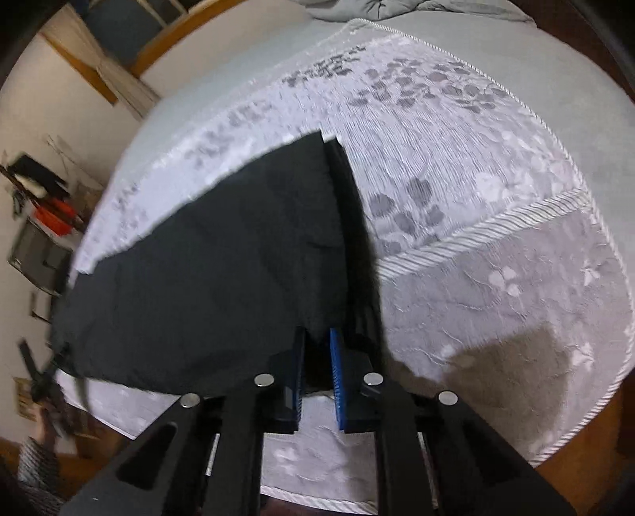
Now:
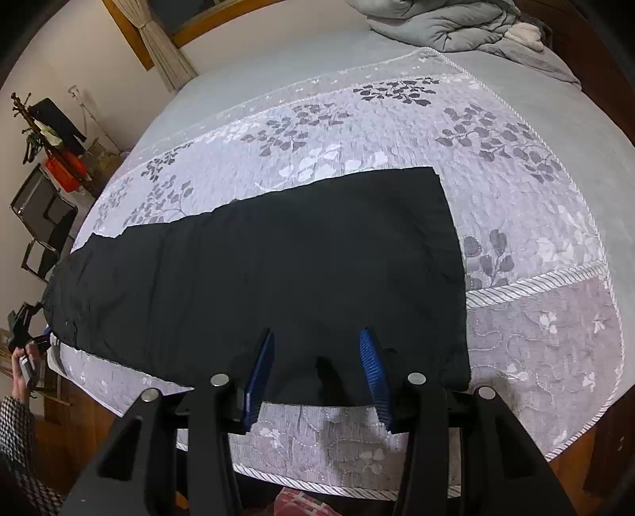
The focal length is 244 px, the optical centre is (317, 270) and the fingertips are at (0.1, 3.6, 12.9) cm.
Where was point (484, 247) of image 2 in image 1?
[399, 202]
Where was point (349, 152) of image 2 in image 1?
[261, 143]
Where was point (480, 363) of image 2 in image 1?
[403, 347]
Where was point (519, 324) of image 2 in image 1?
[458, 289]
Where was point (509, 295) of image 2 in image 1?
[441, 254]
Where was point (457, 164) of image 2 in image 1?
[368, 120]
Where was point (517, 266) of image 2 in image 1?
[448, 216]
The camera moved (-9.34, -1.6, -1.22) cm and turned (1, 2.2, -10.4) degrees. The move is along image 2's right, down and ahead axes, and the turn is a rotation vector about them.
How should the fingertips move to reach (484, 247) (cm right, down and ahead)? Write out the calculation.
Same point in image 1: (399, 202)
Lens distortion: too large to triangulate
Estimated depth ≈ 19.1 cm
Right of the camera ≈ 15.9 cm
Down from the camera ≈ -2.2 cm
Offset = (right, down, depth) − fingertips = (15.9, -2.2, 19.1) − (0.1, 3.6, 12.9) = (15.8, -5.8, 6.2) cm
Between the fingers? no
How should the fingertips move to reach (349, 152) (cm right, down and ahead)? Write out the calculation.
Same point in image 1: (261, 143)
Lens distortion: too large to triangulate
Estimated depth ≈ 29.4 cm
Right of the camera ≈ 4.2 cm
Down from the camera ≈ -15.6 cm
Offset = (right, down, depth) − fingertips = (4.2, -15.6, 29.4) − (0.1, 3.6, 12.9) = (4.1, -19.2, 16.5) cm
Between the fingers? no
